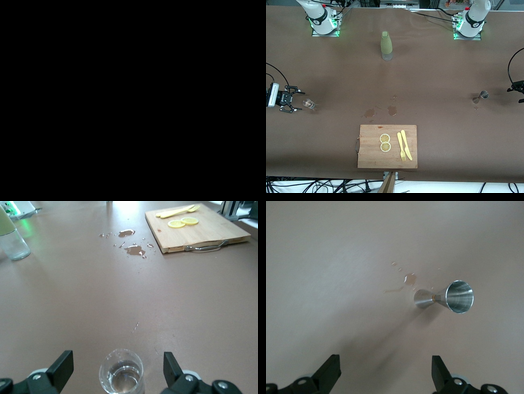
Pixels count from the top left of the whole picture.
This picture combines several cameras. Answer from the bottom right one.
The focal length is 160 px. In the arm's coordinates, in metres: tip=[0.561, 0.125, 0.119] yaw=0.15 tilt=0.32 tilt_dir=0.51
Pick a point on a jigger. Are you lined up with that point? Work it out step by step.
Jigger: at (445, 297)
Where the gripper would land: (370, 335)
Offset right in the image ≈ 0.094 m
Offset up in the image ≈ 0.065 m
Image right, in the arm's axes = (cos(yaw), sin(yaw)) = (cos(0.15), sin(0.15)) = (0.989, 0.149)
Image up, in the arm's axes = (-sin(yaw), cos(yaw)) = (-0.149, 0.989)
Move = offset right × image right + offset up × image up = 0.094 × (0.989, 0.149) + 0.065 × (-0.149, 0.989) = (0.083, 0.078) m
Target = tip + move = (0.561, 0.125) + (0.083, 0.078) = (0.644, 0.203) m
Distance to move = √(0.083² + 0.078²) = 0.114 m
Lined up (within 0.02 m)? 0.114 ≥ 0.02, so no
